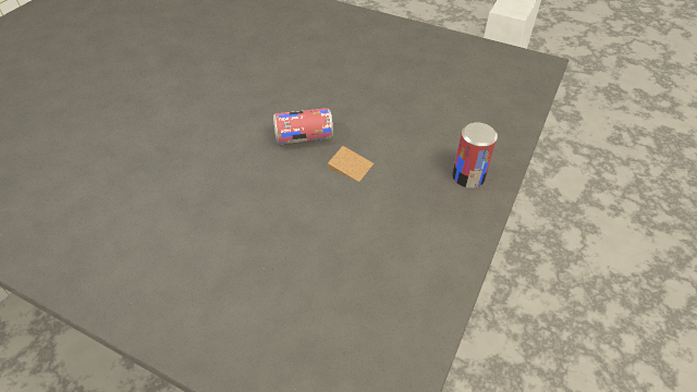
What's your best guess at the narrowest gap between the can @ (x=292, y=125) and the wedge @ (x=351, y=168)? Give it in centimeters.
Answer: 3.3
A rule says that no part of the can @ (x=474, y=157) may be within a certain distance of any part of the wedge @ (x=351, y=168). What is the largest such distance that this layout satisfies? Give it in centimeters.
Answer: 16.3
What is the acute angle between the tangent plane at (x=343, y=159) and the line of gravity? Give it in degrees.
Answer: 78
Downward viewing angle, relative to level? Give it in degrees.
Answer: 48
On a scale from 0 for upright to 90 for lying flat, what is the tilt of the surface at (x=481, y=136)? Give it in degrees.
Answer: 90
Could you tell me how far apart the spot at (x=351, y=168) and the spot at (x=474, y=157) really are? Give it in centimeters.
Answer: 25.0
